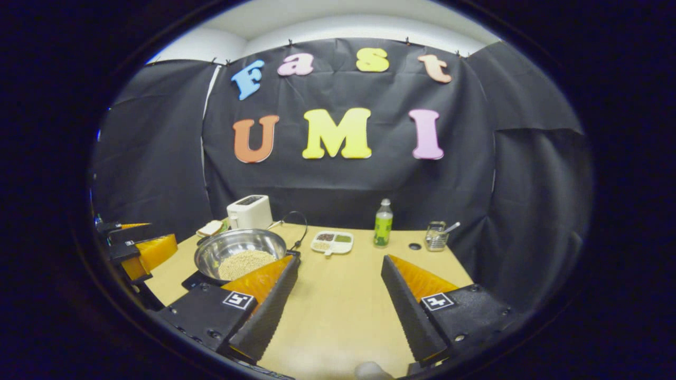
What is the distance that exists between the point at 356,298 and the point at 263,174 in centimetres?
83.7

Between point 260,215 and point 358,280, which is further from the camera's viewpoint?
point 260,215

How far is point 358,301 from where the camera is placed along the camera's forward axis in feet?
1.117

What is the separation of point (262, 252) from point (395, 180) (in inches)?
27.21

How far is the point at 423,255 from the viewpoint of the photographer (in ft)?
1.687

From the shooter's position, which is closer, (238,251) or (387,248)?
(238,251)

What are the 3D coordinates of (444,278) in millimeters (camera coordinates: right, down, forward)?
(312, 284, 372)

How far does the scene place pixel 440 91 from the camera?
0.675 metres

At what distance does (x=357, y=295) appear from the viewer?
0.366 meters

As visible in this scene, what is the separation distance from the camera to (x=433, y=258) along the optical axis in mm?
485

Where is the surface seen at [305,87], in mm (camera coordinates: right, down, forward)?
(-199, -710, 798)

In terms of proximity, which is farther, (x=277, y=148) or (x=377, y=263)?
(x=277, y=148)

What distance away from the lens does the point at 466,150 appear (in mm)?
706

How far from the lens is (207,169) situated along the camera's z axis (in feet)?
2.942

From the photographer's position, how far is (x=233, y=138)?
87.0 cm

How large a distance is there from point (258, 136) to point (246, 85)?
486mm

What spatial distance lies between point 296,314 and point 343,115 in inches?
37.94

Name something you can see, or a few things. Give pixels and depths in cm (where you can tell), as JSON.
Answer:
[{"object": "black cable", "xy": [298, 244]}, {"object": "pot", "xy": [240, 253], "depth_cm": 41.9}]
